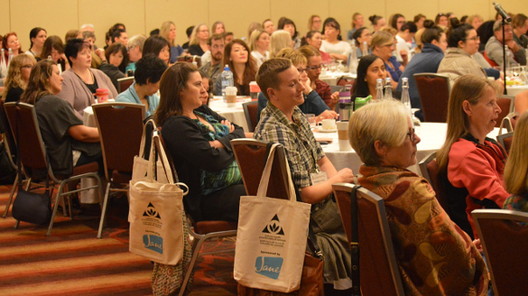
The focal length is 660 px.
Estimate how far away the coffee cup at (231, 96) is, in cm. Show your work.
Edges: (230, 86), (231, 107)
Physical span ≈ 18.4 cm
Span in the image = √((231 − 230)² + (107 − 86)²) = 21 px
Depth = focal length × physical span / span in the image = 660 × 18.4 / 21 = 578.3 cm
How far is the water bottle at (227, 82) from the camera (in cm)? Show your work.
Edges: (225, 64), (225, 96)
Physical span ≈ 31.8 cm
Span in the image = 96 − 64 = 32 px
Depth = focal length × physical span / span in the image = 660 × 31.8 / 32 = 655.9 cm
